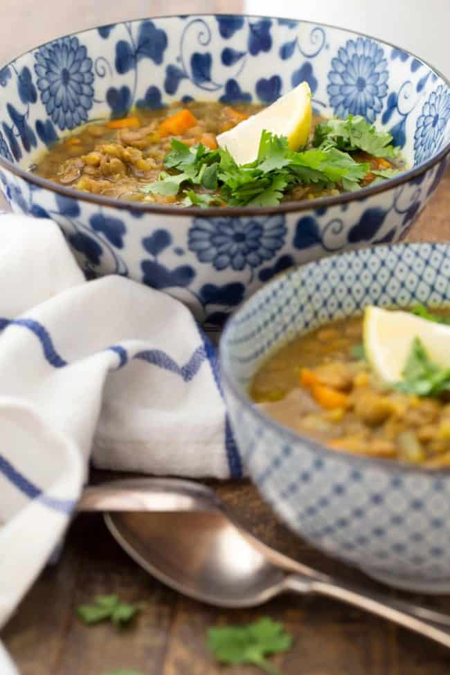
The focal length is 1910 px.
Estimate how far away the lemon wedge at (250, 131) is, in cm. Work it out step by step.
Opposite edges: (218, 146), (310, 88)
Real span: about 4.3 cm
Span in the image = sqrt((310 - 218)^2 + (146 - 88)^2) = 109 px
Depth = focal length * real span / span in the image = 1910 * 4.3 / 109 = 75.3 cm
